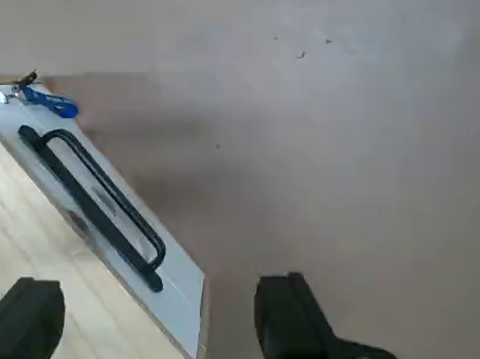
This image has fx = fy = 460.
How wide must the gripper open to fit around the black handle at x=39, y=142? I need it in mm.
~39 millimeters
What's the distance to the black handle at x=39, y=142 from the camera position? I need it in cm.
~43 centimeters
